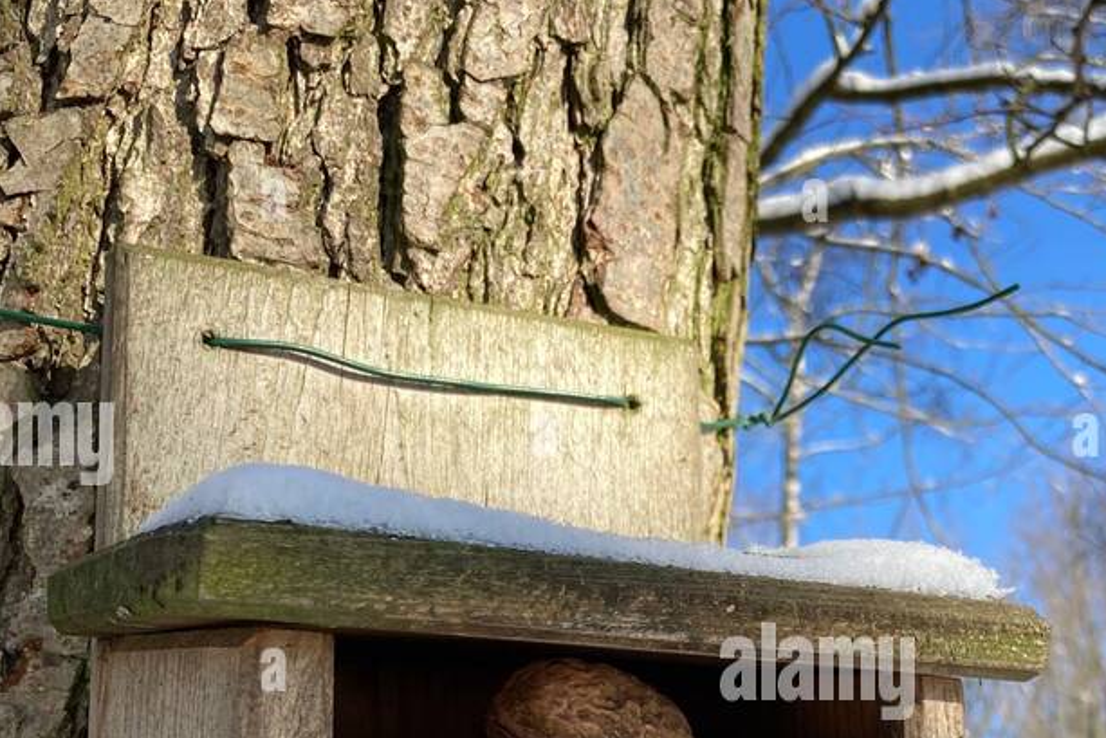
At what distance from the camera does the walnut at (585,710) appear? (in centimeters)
56.5
